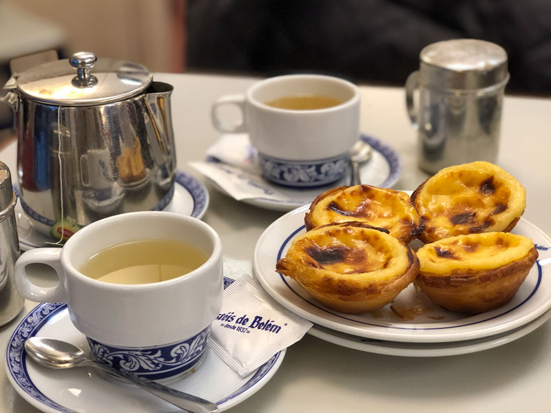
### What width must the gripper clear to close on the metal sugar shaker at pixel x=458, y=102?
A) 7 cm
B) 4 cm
A

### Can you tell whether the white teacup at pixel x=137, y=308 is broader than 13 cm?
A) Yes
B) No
B

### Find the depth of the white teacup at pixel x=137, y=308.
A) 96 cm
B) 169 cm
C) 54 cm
C

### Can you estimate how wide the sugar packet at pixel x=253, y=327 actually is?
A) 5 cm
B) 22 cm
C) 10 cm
A

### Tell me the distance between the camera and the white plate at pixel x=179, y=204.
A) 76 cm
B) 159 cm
A

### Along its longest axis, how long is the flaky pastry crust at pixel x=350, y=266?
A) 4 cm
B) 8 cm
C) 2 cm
B

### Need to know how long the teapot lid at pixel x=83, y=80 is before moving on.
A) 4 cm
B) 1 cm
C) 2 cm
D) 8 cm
D

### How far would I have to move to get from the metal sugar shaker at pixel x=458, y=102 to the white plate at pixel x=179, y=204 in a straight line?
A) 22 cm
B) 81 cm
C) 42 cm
A

